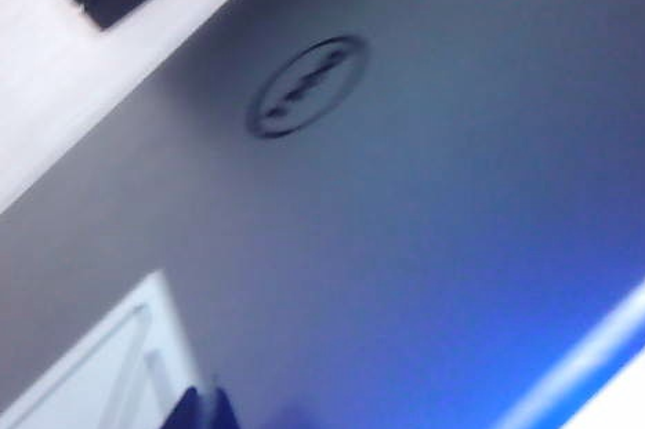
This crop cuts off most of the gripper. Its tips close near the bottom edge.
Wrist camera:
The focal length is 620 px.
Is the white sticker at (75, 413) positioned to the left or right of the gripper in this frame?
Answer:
left
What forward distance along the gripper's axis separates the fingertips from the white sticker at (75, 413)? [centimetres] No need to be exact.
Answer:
3 cm
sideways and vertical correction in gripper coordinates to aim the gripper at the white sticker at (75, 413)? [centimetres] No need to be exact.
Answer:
4 cm to the left; 4 cm down
